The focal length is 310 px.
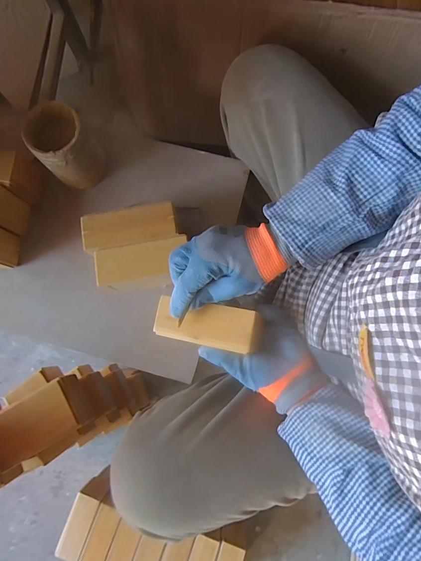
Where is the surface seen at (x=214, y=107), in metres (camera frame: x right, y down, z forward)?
(0.008, -0.343, 0.620)

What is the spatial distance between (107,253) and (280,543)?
0.804 metres

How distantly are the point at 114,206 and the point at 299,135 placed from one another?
297 millimetres

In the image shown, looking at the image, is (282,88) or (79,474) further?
(79,474)

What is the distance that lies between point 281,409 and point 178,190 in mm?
354

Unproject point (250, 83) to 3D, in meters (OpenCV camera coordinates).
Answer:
(0.053, -0.261, 0.417)

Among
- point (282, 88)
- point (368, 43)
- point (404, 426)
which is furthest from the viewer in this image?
point (368, 43)

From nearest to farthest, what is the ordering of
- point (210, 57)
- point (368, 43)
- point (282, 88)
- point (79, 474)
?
point (282, 88)
point (368, 43)
point (210, 57)
point (79, 474)

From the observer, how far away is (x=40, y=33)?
888 mm

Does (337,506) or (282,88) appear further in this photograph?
(282,88)

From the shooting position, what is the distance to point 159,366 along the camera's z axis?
0.461 meters

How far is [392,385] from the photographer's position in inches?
8.25

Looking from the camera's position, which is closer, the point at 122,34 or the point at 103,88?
the point at 122,34

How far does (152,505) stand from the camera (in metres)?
0.344

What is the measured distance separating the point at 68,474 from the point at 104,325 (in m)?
0.569

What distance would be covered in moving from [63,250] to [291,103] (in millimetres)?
390

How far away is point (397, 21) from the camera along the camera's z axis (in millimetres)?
434

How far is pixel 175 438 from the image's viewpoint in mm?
365

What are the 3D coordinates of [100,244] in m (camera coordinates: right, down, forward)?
(-0.144, -0.047, 0.411)

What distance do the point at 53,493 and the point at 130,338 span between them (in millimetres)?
614

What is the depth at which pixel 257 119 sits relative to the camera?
0.434 m

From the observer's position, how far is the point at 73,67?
0.983 metres

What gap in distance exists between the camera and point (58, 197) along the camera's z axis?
1.636 feet
